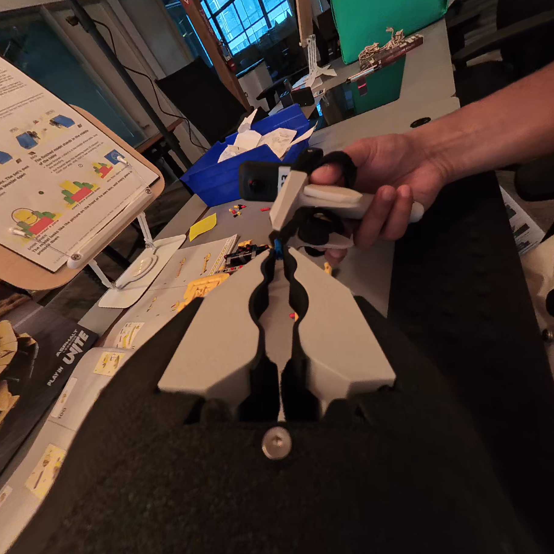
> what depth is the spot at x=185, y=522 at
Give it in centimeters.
4 cm.
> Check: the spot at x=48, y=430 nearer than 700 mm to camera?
Yes.
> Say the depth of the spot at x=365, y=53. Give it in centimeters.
97 cm.
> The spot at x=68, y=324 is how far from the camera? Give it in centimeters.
45 cm.
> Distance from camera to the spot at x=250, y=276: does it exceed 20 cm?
No.
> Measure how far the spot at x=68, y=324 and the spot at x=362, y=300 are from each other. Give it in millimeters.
544 mm.
